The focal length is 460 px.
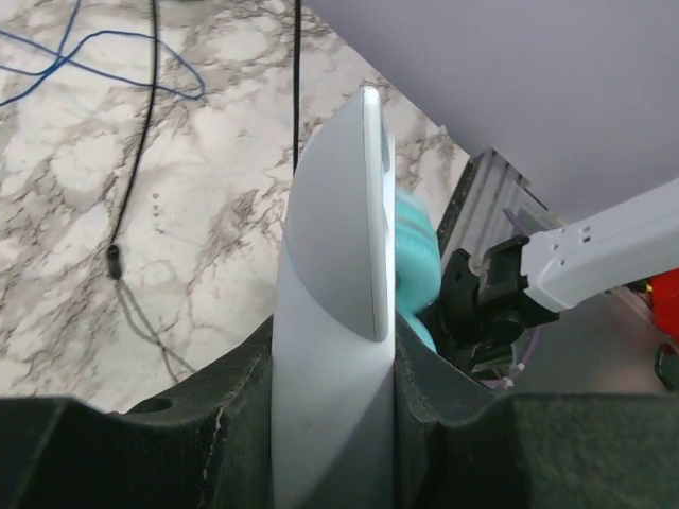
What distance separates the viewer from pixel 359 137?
0.095 metres

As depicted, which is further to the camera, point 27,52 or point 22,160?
point 27,52

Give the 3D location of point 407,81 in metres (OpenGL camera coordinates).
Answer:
(0.104, 0.262, -0.691)

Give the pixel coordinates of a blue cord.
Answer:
[41, 74]

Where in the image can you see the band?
(414,249)

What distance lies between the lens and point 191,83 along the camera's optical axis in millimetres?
498

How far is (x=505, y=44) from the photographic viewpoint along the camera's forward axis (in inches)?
23.37

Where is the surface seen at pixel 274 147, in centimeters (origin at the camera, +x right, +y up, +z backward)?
(-7.3, 11.9, -52.0)

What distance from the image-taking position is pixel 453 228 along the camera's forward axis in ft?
2.027

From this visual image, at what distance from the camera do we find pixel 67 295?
1.206 ft

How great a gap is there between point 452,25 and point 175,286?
0.486 metres

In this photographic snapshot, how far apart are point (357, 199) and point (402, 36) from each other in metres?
0.629

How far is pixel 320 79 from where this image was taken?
1.959 feet

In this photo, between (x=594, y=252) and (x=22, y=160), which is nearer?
(x=594, y=252)

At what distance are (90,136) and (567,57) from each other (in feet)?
1.823

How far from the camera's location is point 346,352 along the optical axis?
0.103 m

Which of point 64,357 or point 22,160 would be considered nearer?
point 64,357

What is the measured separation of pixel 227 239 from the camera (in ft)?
1.480

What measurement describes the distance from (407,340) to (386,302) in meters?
0.013
